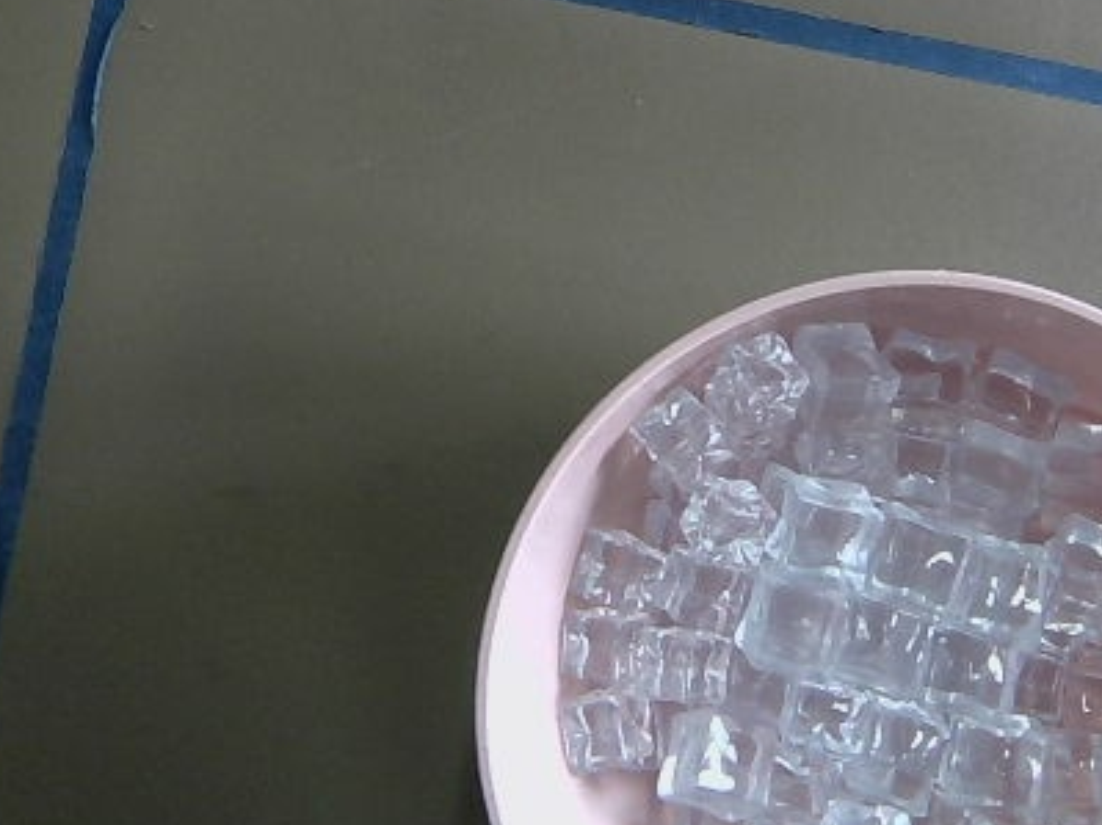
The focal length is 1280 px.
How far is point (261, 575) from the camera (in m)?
0.393
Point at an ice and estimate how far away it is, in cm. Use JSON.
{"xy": [606, 735], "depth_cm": 34.1}
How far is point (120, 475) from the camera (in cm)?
39.3
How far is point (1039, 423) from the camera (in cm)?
34.0
